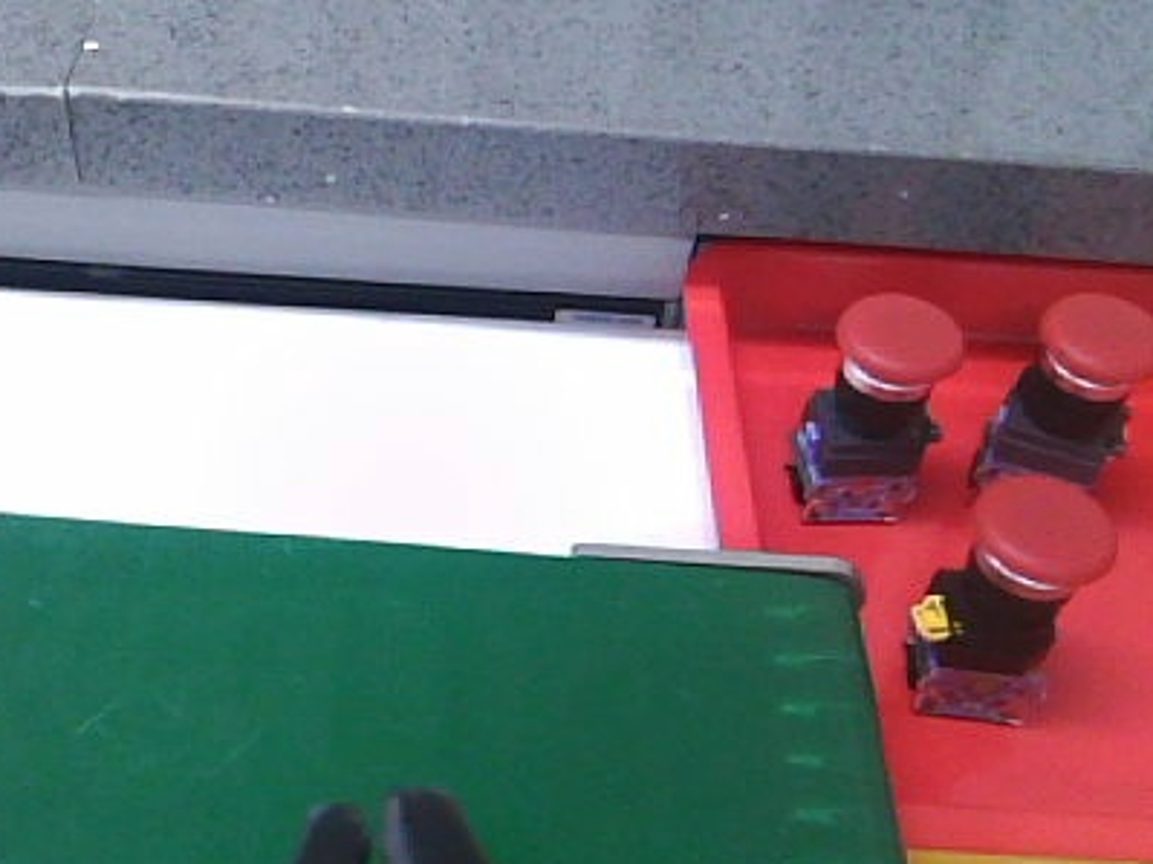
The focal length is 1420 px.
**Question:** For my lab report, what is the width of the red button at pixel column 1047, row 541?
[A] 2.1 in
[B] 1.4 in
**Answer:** B

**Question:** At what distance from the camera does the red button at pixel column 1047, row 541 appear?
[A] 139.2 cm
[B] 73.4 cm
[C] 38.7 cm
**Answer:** C

